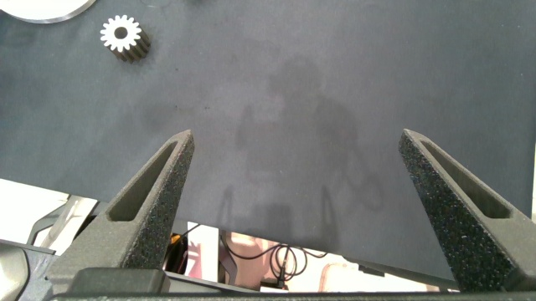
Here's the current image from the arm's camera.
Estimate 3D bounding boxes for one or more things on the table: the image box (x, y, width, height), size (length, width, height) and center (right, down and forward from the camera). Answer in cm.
- metal gear: [100, 15, 51, 49]; [4.3, 3.9, 2.6]; [-15.3, -11.9, 29.9] cm

